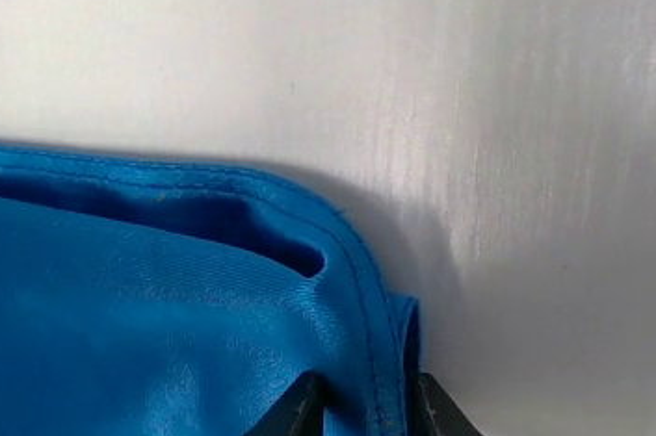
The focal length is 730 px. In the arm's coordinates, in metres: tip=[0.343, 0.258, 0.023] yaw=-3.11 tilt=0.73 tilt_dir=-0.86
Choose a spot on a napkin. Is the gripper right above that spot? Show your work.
Napkin: pixel (58, 323)
Spot straight below the gripper: (362, 389)
Offset right in the image ≈ -0.087 m
Offset up in the image ≈ -0.001 m
Image right, in the arm's axes = (cos(yaw), sin(yaw)) = (cos(-3.11), sin(-3.11)) = (-1.000, -0.032)
Image up, in the arm's axes = (-sin(yaw), cos(yaw)) = (0.032, -1.000)
Move = offset right × image right + offset up × image up = -0.087 × (-1.000, -0.032) + (-0.001) × (0.032, -1.000) = (0.087, 0.004) m
New position = tip + move = (0.343, 0.258) + (0.087, 0.004) = (0.430, 0.262) m
Distance to move = √(0.087² + 0.004²) = 0.087 m
Lined up (within 0.02 m)? 0.087 ≥ 0.02, so no
